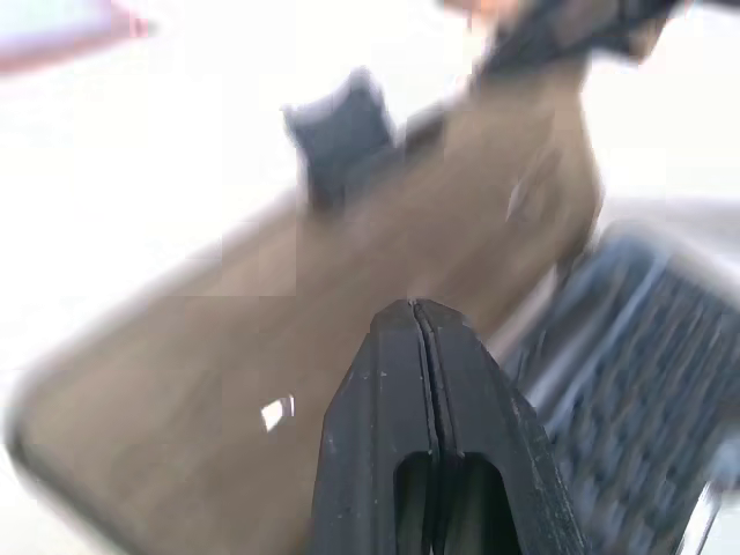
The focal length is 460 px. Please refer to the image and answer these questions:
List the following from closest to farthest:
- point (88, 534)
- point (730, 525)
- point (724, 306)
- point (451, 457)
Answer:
point (451, 457), point (88, 534), point (730, 525), point (724, 306)

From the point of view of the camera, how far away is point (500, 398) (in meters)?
0.07

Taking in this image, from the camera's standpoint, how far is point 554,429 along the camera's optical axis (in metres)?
0.17

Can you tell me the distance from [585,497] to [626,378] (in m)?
0.06

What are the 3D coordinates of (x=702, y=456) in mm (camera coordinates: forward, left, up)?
(174, -129, -69)

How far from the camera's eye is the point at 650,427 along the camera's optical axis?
7.03 inches

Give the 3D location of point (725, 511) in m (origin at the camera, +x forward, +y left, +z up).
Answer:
(0.165, -0.131, -0.086)

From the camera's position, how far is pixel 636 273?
0.23 meters

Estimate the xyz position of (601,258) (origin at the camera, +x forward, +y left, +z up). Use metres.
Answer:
(0.238, -0.122, 0.011)

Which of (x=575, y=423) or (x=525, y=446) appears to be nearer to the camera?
(x=525, y=446)

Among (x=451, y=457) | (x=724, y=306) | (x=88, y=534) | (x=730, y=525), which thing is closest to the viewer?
(x=451, y=457)

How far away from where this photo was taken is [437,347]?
72 mm

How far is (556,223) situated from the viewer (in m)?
0.25

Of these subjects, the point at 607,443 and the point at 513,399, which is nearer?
the point at 513,399

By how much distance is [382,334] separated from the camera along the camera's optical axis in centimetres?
7.5

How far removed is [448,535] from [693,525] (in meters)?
0.15

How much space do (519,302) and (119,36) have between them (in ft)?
1.25

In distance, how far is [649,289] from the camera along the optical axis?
0.23m

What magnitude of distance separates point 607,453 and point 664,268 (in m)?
0.12

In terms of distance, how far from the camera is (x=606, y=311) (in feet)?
0.71

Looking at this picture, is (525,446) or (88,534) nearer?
(525,446)

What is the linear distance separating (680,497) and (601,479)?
0.03m
